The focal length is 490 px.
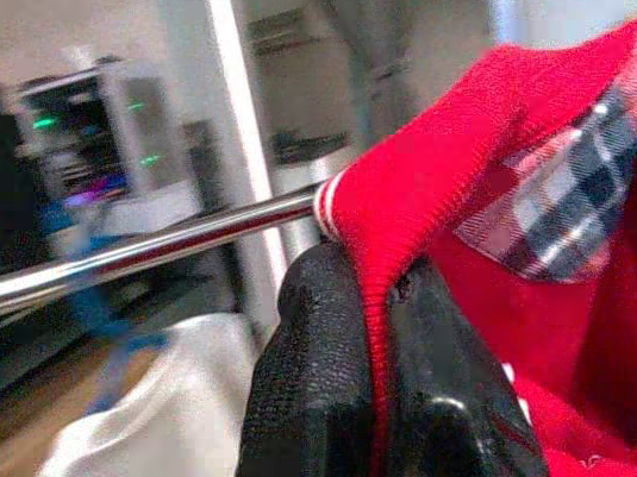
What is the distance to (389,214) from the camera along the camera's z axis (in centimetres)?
7.1

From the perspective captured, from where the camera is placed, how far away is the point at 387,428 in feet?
0.194

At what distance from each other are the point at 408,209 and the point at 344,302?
16 mm

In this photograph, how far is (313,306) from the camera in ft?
0.220

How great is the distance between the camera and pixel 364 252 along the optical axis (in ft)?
0.232

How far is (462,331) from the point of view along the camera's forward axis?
63mm

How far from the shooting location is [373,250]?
7.0 centimetres

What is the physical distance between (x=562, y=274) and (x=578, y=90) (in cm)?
5.1

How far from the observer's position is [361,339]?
0.064 m

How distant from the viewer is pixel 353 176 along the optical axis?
81mm

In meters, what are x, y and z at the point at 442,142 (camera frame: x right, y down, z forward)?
(0.020, -0.015, 0.076)

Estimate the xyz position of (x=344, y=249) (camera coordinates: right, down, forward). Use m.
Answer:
(0.004, 0.002, 0.077)

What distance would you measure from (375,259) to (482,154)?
25 millimetres

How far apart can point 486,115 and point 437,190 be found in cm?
1.8

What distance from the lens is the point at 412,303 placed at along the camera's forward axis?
0.064m

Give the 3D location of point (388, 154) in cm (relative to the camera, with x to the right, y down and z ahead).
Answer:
(1.2, -1.4, 8.1)

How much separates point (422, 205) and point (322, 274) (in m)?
0.018
